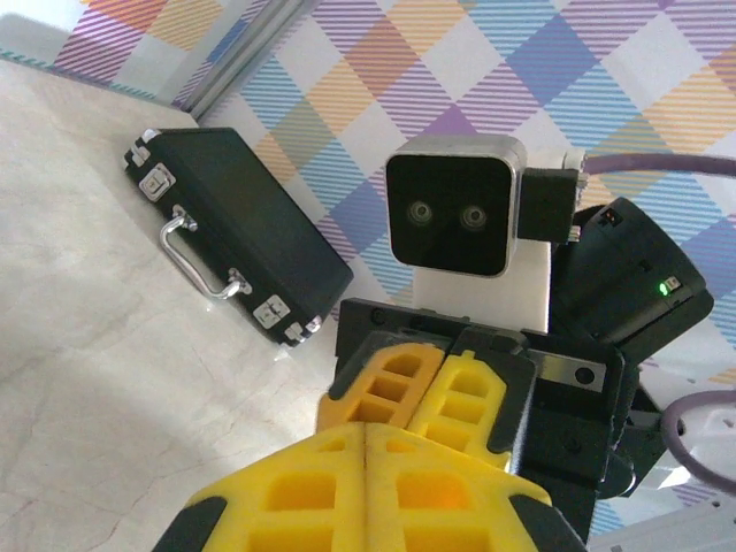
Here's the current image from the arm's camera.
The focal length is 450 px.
The estimated depth of point (620, 520) from the camera is 60.8 centimeters.
The depth of point (99, 498) is 29.8 centimeters.
Point (538, 359) sits 15.6 centimeters from the camera.
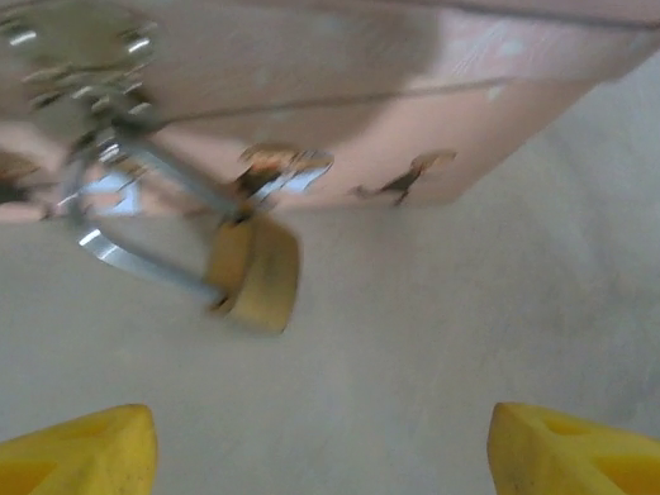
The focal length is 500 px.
The estimated depth of point (356, 76) from the camera is 9.5 centimeters.
The depth of point (475, 6) is 8.7 centimeters.
Point (343, 160) sits 12.9 centimeters from the camera.
